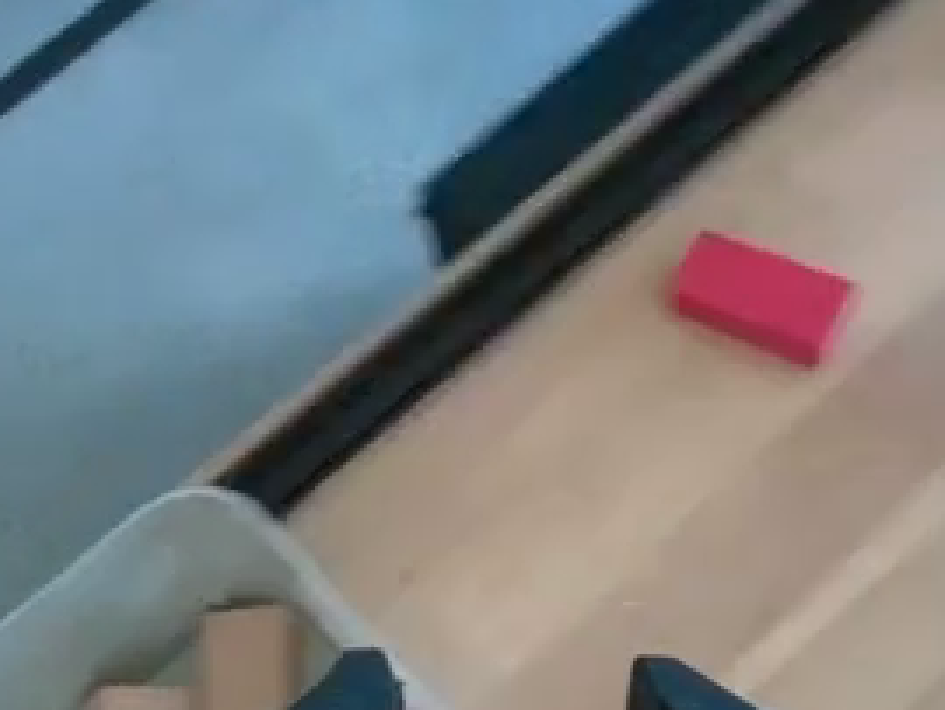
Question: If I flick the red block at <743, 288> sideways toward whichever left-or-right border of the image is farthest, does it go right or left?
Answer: Left.

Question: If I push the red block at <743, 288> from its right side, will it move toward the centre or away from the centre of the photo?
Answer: Toward the centre.

